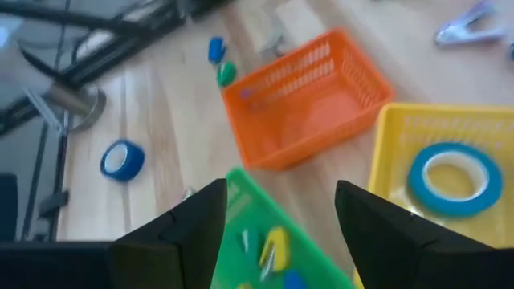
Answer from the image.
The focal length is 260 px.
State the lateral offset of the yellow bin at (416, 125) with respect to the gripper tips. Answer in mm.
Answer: Should be 130 millimeters to the right.
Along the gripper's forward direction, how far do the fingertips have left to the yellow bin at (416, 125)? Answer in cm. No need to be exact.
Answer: 13 centimeters or so.
